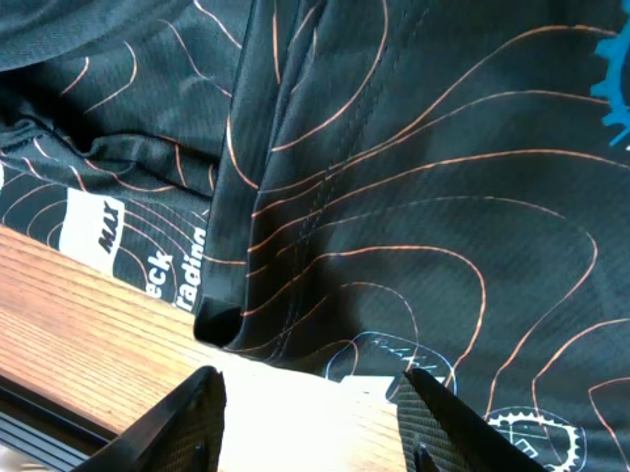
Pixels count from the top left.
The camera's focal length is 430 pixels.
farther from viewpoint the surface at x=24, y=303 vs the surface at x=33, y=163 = surface at x=24, y=303
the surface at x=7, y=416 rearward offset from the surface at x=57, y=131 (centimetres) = 15.3
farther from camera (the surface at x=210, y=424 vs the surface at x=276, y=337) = surface at x=276, y=337
